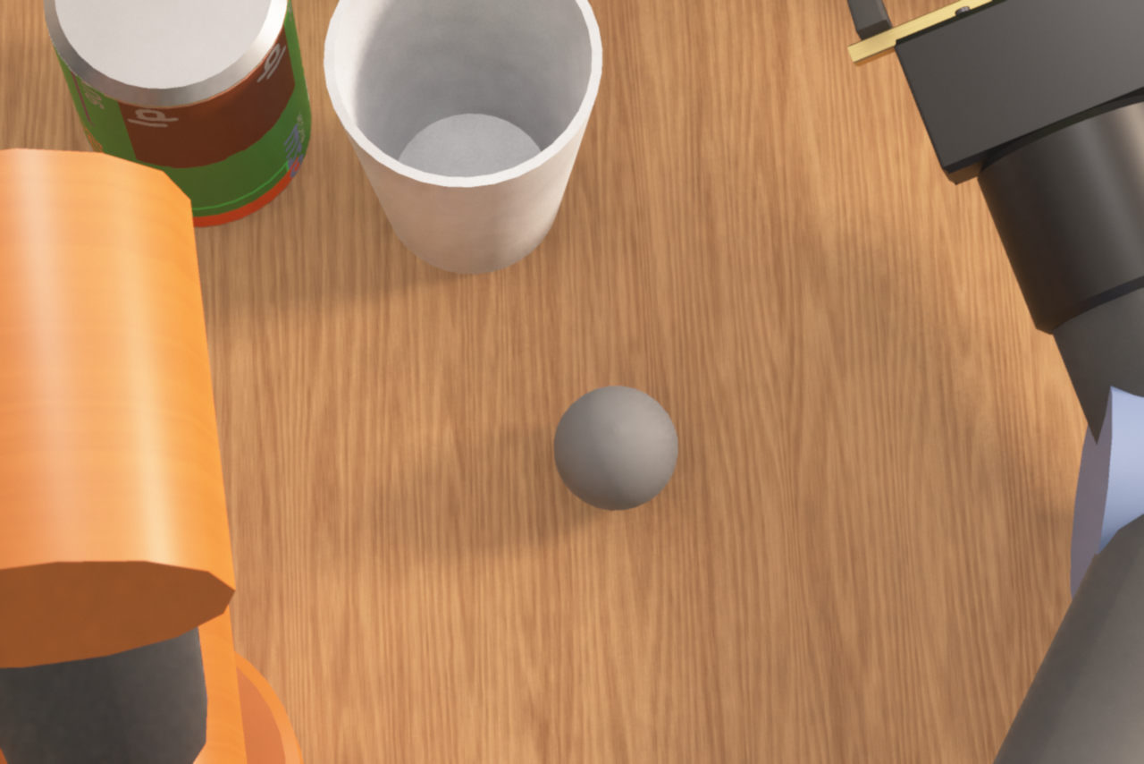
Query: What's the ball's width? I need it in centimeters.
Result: 3.8 centimetres
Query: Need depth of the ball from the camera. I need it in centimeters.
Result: 100.0 centimetres
